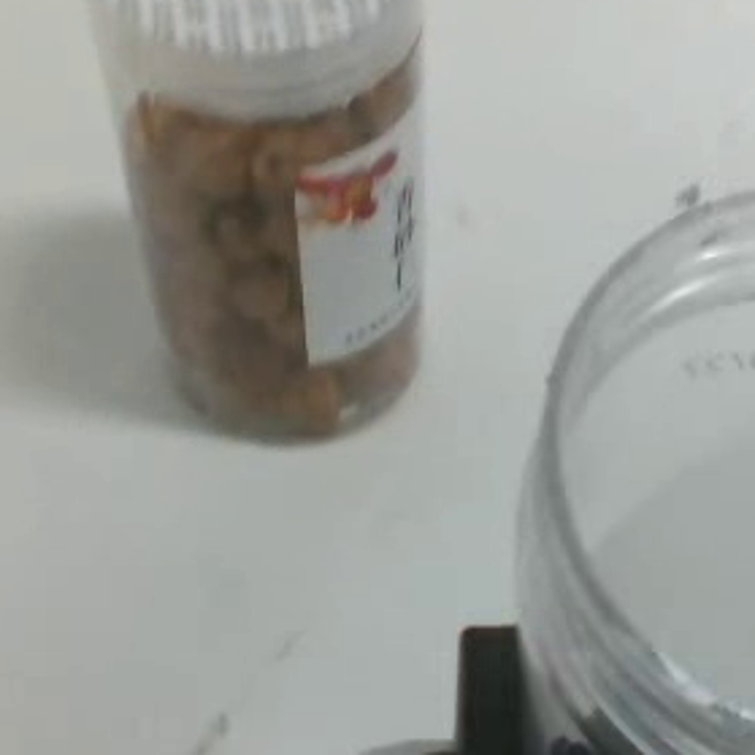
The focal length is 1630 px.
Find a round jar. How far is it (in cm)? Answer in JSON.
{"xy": [258, 1], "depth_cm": 29.4}
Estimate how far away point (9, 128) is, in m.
0.437
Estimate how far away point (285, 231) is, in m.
0.328
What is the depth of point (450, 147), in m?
0.441
